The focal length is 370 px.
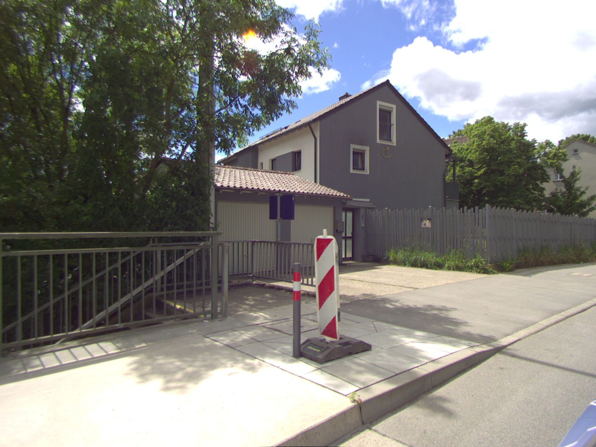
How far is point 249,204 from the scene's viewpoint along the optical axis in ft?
37.3

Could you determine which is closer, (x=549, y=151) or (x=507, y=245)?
(x=507, y=245)

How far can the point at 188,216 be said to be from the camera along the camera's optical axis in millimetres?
7848

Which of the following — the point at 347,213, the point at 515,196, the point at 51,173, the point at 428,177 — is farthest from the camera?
the point at 515,196

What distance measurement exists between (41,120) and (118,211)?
3021 mm

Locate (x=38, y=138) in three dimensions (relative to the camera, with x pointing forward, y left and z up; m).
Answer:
(7.77, 5.38, 1.69)

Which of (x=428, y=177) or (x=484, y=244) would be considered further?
(x=428, y=177)

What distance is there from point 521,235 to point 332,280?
7652mm

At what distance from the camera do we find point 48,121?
25.9 feet

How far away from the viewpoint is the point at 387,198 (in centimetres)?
1935

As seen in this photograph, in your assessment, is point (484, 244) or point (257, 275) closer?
point (257, 275)

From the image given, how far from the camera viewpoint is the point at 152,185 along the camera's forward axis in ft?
25.5

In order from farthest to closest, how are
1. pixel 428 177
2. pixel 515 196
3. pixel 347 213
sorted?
pixel 515 196
pixel 428 177
pixel 347 213

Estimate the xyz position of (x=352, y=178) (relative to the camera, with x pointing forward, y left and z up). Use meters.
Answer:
(18.13, -2.72, 2.13)

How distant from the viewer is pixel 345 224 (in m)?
14.5

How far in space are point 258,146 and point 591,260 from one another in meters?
17.7

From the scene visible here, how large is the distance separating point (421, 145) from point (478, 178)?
70.8 ft

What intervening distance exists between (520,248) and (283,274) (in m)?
8.29

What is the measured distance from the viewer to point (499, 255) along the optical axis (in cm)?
1171

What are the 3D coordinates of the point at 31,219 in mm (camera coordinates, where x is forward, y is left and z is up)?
(7298, 5184, 65)

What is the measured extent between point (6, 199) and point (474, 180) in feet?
142

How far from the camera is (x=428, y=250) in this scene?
42.6 feet

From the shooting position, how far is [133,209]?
708cm
